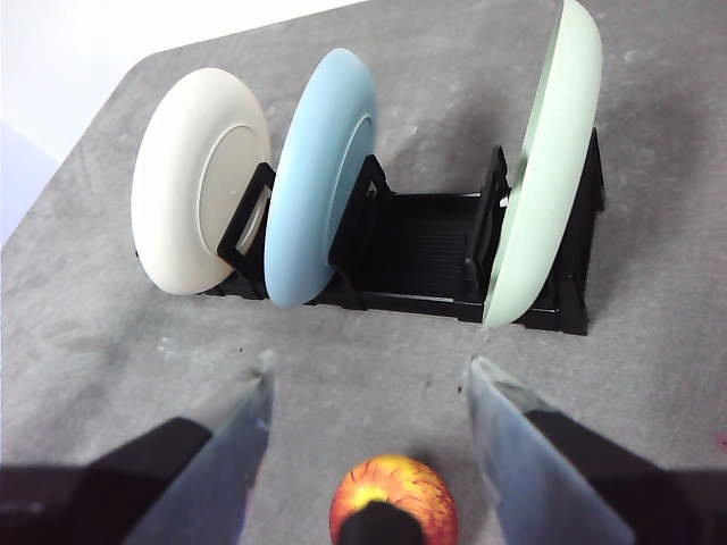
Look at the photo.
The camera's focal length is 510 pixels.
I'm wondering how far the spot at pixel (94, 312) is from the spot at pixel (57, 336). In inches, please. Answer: 2 in
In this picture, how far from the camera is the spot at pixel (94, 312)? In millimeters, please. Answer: 601 mm
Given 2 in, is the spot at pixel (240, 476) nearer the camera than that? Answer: nope
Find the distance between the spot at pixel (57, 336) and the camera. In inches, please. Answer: 24 in
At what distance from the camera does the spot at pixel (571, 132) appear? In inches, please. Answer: 9 in
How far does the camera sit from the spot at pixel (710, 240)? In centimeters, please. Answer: 35 cm
